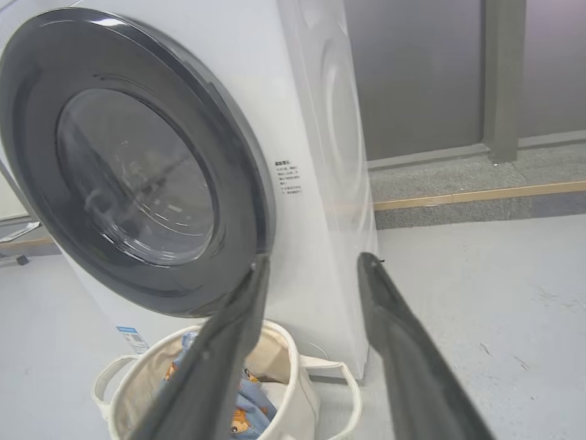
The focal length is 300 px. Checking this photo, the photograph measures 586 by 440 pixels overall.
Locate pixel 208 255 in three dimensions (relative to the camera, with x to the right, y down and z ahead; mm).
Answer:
(-146, 61, 526)

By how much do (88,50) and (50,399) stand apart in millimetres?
913

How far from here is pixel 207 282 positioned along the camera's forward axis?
0.53m

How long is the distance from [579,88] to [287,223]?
1.21 m

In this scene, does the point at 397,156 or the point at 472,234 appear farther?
the point at 397,156

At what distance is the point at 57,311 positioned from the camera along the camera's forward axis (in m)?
1.26

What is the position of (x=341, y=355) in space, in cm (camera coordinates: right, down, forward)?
(9.1, 25.6, 55.9)

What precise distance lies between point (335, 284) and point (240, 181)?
0.724 feet

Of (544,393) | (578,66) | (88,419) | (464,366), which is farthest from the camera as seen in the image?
(578,66)

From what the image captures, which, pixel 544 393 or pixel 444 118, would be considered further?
pixel 444 118

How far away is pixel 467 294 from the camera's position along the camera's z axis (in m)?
0.76

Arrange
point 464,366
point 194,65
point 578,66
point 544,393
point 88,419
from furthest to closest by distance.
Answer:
point 578,66, point 88,419, point 464,366, point 544,393, point 194,65

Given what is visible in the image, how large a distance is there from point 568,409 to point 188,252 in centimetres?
73.1

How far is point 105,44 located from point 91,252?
0.40 metres

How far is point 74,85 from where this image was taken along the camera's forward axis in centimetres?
45.1

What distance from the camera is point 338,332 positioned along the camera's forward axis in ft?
1.74

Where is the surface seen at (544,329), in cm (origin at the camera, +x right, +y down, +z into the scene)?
(55.0, 24.1, 60.5)

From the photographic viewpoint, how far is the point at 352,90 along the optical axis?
0.65 m

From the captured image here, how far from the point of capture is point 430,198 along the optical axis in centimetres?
103.4

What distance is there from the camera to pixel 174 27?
0.36 metres

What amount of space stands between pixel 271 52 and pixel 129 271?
0.49 m

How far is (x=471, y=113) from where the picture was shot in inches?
41.35

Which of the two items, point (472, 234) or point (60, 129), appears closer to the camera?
point (60, 129)
